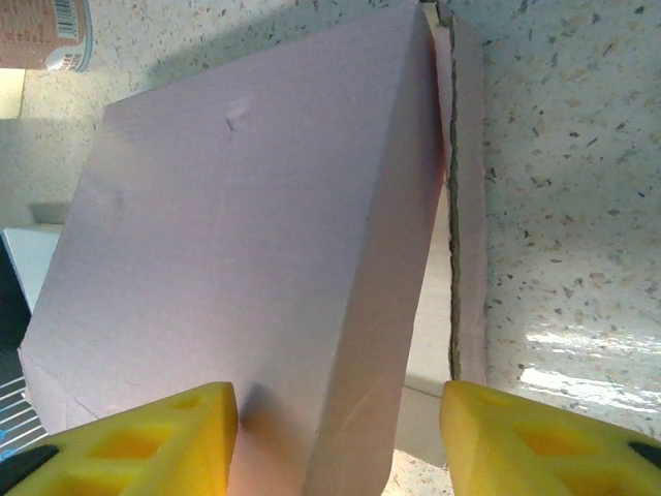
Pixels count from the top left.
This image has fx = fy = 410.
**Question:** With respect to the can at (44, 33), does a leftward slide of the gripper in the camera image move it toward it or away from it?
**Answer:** Toward it.

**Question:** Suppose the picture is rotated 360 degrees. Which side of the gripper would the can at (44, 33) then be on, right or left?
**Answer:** Left.

